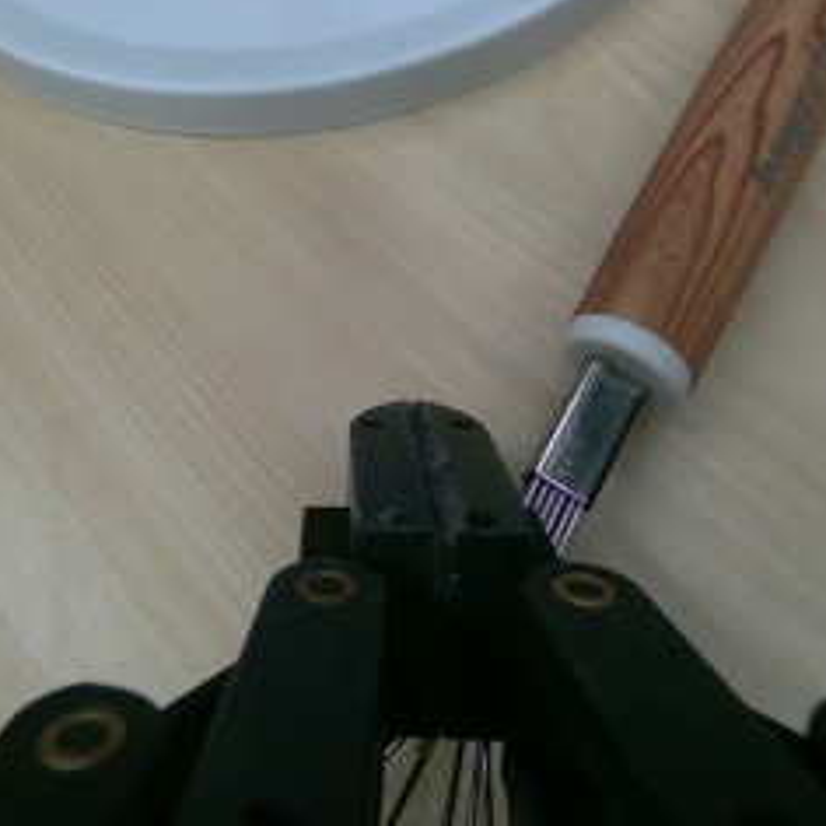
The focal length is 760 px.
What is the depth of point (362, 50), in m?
0.143
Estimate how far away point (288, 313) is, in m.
0.140
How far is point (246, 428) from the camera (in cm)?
13.4
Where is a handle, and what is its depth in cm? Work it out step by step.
Pixel: (705, 215)
Opposite edges: (670, 142), (789, 202)
Size in the image = sqrt((789 - 670)^2 + (202 - 142)^2) = 133 px
Actual size ≈ 2.1 cm
Depth = focal length * actual size / size in the image = 760 * 2.1 / 133 = 12.0 cm
